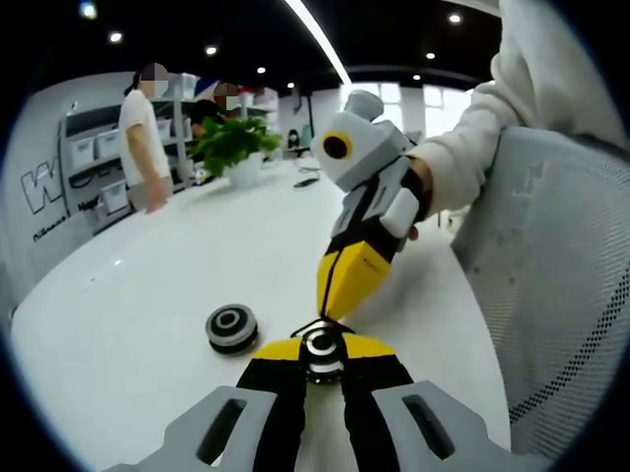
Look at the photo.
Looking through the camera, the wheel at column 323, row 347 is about 12.1 cm away.
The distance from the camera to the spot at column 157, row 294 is 19.4 cm.
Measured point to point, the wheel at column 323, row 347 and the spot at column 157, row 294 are 21.4 cm apart.
